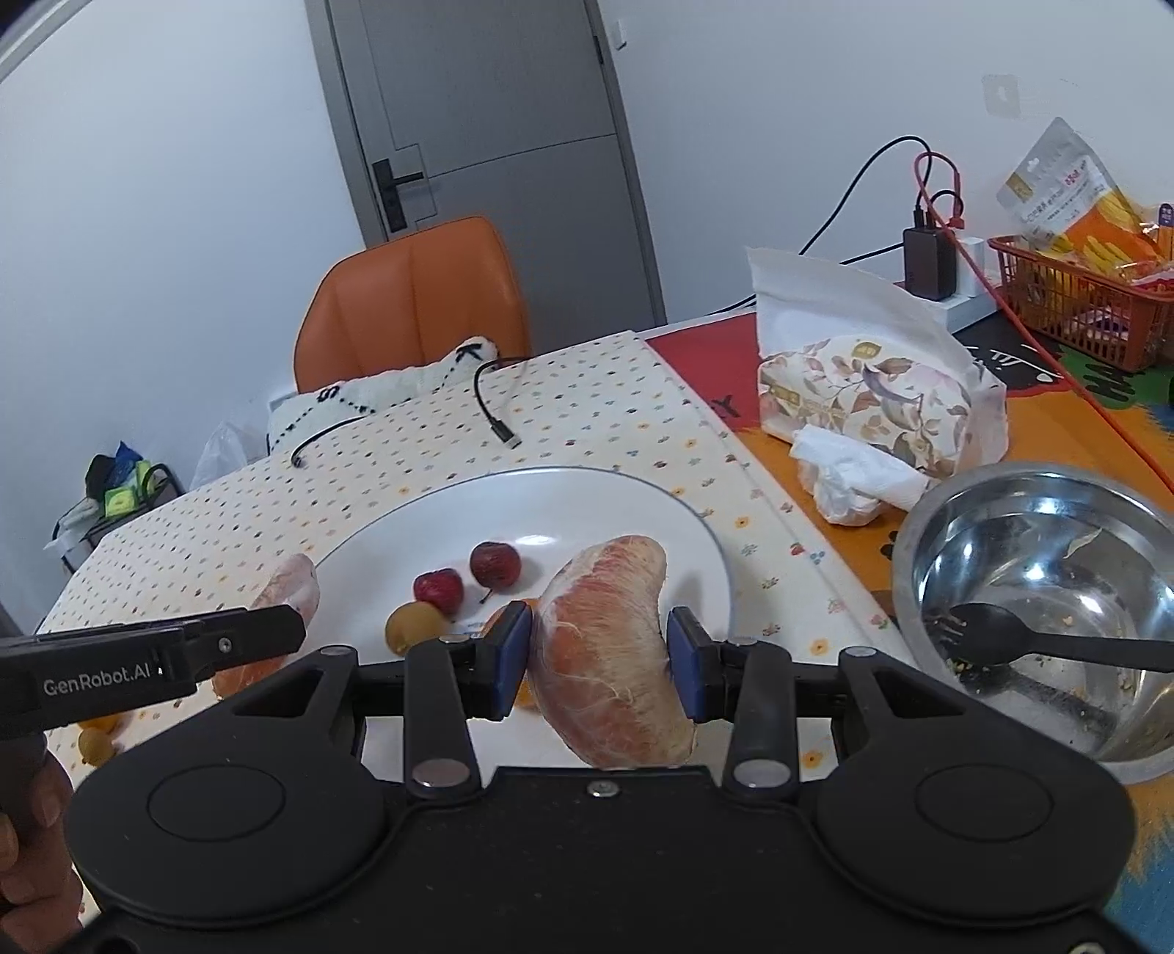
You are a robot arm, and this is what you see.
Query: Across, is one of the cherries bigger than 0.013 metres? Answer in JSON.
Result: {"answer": true}
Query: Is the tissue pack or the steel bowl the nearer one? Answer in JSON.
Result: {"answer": "steel bowl"}
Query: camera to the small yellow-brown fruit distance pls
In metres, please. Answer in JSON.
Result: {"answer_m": 0.223}
